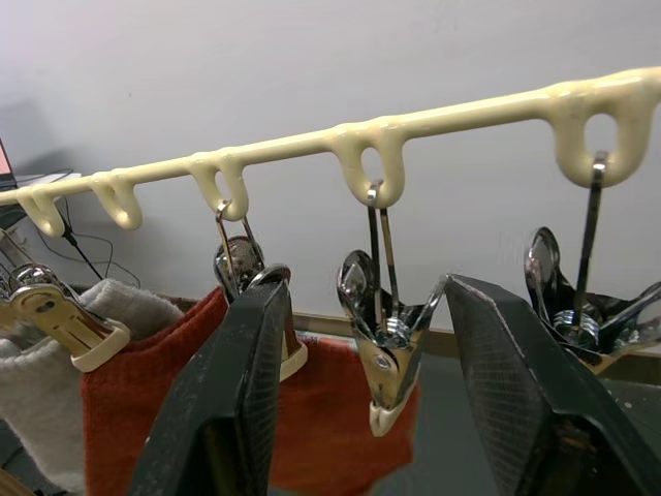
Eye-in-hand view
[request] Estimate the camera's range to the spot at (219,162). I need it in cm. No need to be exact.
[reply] 12 centimeters
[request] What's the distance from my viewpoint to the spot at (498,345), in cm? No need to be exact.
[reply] 7 centimeters
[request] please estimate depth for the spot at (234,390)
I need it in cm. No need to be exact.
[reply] 6 centimeters
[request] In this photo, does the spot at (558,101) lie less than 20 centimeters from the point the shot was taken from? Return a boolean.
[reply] true
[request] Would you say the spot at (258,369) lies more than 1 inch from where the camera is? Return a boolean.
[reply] true
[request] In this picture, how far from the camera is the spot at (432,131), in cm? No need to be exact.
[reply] 10 centimeters
